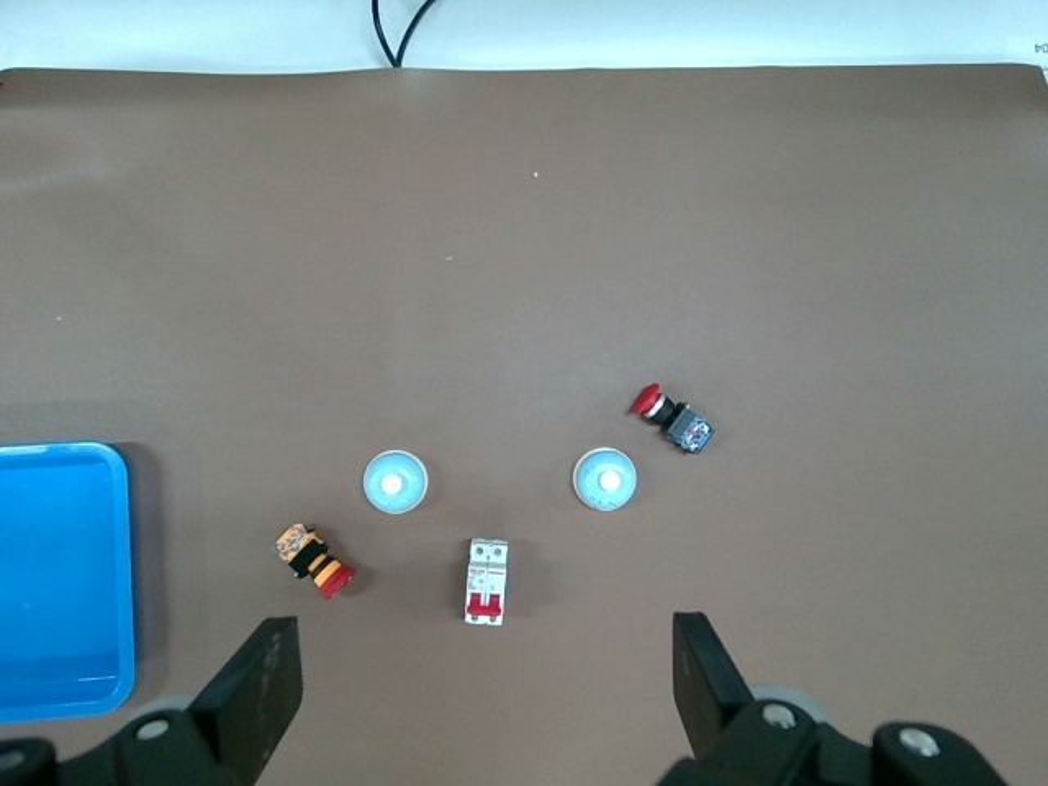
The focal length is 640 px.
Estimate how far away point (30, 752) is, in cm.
9.7
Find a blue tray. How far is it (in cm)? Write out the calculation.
Position in the image: (67, 626)
Endpoints: (67, 444), (67, 716)
Apparent span = 716 - 444 = 272 px
Actual span: about 25.9 cm
Depth = focal length * actual span / apparent span = 640 * 25.9 / 272 = 60.9 cm
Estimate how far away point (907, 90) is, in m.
0.683
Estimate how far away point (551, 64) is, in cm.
67.2
